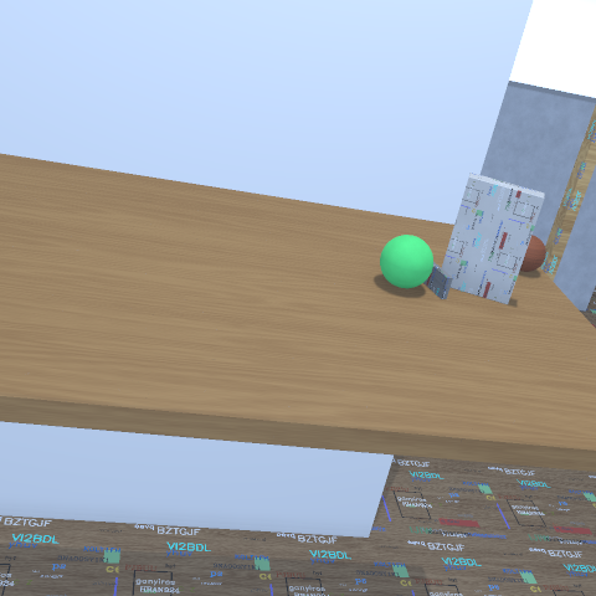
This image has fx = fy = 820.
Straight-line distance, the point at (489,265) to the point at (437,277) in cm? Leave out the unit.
7
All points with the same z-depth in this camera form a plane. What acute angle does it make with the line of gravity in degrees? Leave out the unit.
25
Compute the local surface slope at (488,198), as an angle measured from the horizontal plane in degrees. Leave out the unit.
90
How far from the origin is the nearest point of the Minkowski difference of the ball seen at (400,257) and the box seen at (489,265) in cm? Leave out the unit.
3
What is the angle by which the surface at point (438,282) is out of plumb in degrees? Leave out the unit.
0
